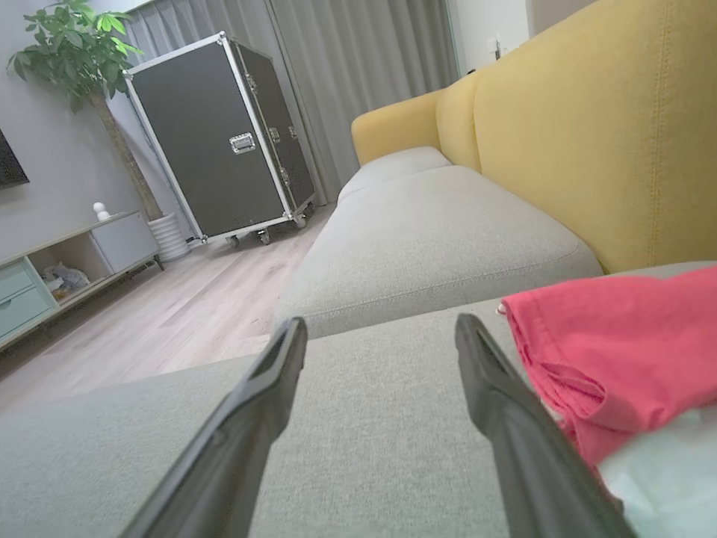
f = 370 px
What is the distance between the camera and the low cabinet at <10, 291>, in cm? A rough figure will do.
186 cm
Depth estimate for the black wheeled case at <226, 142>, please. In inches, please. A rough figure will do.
100 in
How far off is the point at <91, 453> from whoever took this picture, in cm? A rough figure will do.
33 cm
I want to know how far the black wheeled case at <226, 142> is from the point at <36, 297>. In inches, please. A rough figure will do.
55 in
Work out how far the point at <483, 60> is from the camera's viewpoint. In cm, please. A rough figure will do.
232 cm
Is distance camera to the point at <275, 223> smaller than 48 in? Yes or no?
no
